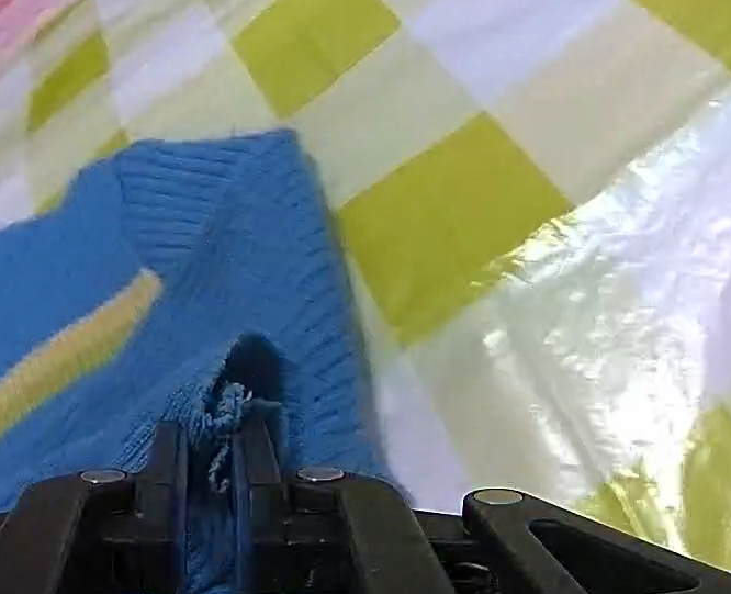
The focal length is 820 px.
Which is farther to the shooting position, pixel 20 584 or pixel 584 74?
pixel 584 74

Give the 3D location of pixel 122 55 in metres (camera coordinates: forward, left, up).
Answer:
(0.369, 0.115, 0.116)

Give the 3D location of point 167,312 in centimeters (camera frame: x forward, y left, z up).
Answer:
(24.1, 5.9, -0.5)

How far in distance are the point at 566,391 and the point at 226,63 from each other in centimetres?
20.0

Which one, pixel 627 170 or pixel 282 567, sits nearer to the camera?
pixel 282 567

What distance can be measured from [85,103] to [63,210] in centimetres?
8.3

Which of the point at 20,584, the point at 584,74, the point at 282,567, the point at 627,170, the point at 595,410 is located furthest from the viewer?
the point at 584,74

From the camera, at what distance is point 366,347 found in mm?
213

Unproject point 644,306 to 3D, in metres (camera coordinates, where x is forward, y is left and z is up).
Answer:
(0.182, -0.065, -0.003)

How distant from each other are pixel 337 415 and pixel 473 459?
33 millimetres

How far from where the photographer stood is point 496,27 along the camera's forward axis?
25.1cm

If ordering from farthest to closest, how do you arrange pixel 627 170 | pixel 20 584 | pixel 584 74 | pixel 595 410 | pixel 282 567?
pixel 584 74 > pixel 627 170 > pixel 595 410 > pixel 282 567 > pixel 20 584

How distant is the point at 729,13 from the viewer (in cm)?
20.5

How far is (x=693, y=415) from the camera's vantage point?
0.165m

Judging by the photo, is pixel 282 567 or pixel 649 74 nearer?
pixel 282 567

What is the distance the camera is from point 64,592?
0.234ft

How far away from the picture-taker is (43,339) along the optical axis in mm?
270

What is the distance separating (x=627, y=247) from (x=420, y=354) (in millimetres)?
57

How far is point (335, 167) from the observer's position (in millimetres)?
255

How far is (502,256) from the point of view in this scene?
20.8 centimetres

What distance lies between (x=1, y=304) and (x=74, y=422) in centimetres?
8.1

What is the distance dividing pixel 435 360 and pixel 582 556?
12.0cm

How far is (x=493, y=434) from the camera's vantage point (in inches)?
7.30
